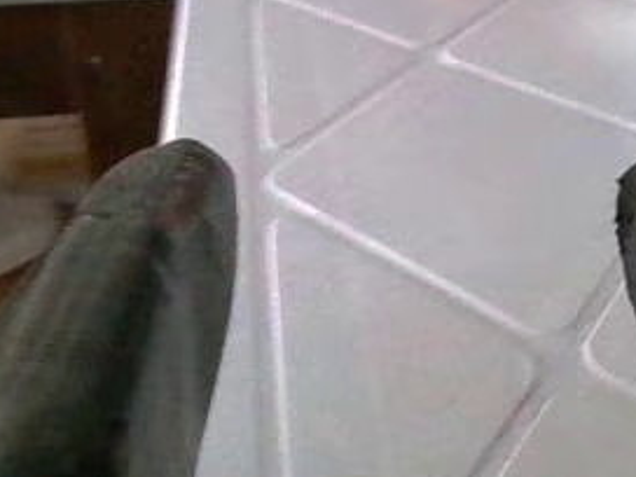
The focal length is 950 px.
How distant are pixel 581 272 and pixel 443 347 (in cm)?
4.7

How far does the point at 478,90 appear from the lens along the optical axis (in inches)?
12.93

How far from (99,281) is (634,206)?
55 mm

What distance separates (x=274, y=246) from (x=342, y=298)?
28 millimetres

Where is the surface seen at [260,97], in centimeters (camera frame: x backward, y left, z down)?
(-32.9, 2.0, -5.0)

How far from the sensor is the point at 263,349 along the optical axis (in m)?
0.22

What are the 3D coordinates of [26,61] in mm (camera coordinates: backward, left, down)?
(-487, 151, -92)

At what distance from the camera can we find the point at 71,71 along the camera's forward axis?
1.608ft

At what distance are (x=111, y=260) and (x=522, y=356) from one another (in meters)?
0.16

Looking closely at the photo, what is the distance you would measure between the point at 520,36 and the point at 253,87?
11.0cm

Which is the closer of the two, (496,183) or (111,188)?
(111,188)

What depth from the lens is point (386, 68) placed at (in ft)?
1.13

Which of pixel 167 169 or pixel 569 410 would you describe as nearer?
pixel 167 169

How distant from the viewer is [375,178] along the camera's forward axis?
283 mm

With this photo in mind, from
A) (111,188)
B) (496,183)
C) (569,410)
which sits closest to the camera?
(111,188)

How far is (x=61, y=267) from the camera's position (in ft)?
0.24

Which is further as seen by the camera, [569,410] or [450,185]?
[450,185]

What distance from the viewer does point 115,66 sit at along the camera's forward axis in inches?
19.11

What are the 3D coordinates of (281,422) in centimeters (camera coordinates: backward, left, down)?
(-20.5, 0.7, 3.8)

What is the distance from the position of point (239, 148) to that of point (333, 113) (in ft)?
0.12

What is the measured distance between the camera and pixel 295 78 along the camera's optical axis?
34.1cm

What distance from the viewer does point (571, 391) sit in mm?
209

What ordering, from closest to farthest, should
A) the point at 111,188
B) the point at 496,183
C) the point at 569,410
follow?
the point at 111,188
the point at 569,410
the point at 496,183
